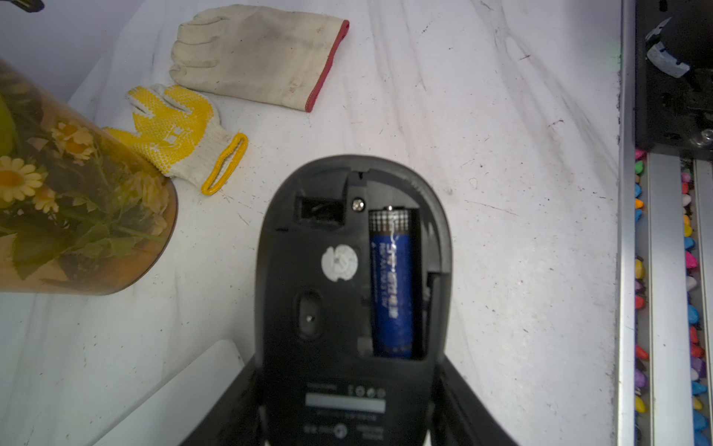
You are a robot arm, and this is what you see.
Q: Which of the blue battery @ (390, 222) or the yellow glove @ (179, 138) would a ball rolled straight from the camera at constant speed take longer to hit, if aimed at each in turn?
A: The yellow glove.
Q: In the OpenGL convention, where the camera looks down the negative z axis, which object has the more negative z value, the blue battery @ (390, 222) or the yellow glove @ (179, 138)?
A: The yellow glove.
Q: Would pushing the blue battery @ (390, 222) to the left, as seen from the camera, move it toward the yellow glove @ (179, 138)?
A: Yes.
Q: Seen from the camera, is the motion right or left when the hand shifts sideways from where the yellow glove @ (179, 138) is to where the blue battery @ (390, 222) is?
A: Right.
